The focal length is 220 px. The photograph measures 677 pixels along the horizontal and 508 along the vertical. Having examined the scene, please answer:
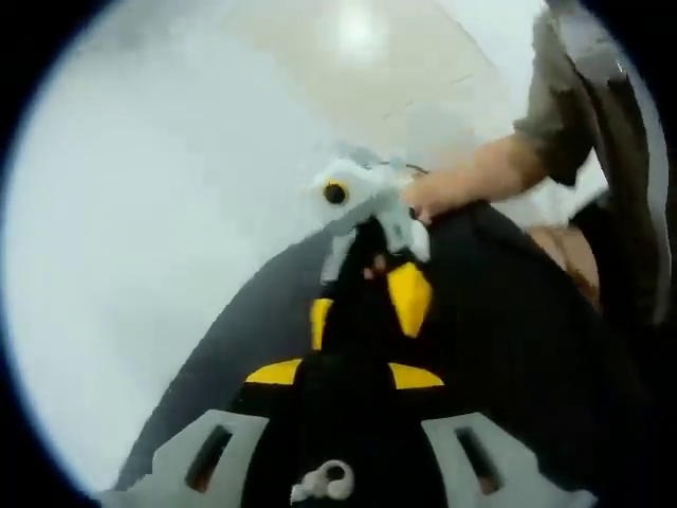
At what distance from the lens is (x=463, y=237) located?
0.226 m

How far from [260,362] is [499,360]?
0.256 metres

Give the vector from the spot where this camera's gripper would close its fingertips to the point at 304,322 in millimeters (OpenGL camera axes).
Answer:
(-53, -29, -151)

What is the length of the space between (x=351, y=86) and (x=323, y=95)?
0.299 feet

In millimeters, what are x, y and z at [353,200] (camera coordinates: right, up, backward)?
(6, 57, -209)

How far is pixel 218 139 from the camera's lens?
0.619 m

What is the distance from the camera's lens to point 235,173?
2.237ft

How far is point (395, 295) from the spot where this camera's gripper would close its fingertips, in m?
0.050

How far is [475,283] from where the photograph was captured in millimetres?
163

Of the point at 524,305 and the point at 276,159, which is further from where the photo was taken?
the point at 276,159

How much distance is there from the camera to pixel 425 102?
517 millimetres

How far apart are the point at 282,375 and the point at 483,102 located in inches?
32.23

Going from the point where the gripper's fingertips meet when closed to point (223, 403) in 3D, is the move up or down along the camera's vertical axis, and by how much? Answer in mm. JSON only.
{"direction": "down", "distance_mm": 125}

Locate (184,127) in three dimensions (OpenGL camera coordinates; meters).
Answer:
(-0.642, 0.523, -0.590)

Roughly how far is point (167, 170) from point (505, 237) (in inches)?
37.37

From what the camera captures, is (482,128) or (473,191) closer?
(473,191)

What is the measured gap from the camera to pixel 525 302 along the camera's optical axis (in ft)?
0.379

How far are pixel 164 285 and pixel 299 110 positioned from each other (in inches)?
25.53

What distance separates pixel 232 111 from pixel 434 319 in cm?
83.1

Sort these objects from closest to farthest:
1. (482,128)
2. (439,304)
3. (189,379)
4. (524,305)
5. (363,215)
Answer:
(524,305) < (439,304) < (363,215) < (189,379) < (482,128)

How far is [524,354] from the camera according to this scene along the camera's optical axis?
90 mm

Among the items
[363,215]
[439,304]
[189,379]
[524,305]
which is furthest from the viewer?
[189,379]

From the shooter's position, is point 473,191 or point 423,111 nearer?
point 473,191

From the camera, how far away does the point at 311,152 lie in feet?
2.076

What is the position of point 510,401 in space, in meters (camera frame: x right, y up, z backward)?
(0.084, -0.073, -0.074)

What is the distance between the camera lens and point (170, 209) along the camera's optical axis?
556mm

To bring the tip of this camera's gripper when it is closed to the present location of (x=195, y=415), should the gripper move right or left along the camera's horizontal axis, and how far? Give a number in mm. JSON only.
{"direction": "left", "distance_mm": 210}
